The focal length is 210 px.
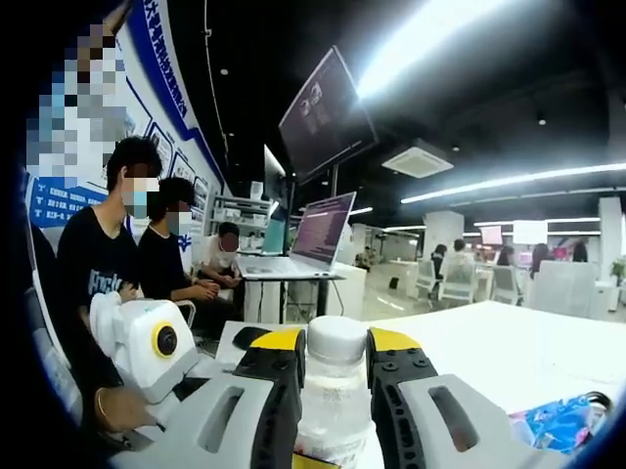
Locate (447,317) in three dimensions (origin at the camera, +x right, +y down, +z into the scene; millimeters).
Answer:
(417, 293, 637)

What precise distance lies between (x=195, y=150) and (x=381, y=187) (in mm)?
4078

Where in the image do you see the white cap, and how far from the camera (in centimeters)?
(335, 342), 10.2 centimeters

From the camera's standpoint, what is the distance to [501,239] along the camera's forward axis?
2615 mm

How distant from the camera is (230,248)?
68.83 inches

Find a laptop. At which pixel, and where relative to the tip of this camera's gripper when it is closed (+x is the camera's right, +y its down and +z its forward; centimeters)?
(308, 244), offset (-10.1, -2.9, 60.3)

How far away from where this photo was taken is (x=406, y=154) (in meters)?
2.99

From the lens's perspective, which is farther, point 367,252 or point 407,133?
point 367,252

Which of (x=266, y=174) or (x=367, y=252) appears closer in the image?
(x=266, y=174)

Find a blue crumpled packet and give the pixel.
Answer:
(562, 422)

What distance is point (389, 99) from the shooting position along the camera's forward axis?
200.3cm

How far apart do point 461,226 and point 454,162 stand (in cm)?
186.4

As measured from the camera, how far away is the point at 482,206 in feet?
13.35

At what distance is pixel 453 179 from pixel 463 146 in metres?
1.27

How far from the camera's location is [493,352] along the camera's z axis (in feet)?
1.08

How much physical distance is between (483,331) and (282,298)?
1.33 m

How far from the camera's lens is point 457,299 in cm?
241.9

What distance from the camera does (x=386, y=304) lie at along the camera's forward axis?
10.989 feet

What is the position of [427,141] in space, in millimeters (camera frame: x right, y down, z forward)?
(1439, -1475, 2684)

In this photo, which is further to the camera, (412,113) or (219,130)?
(219,130)
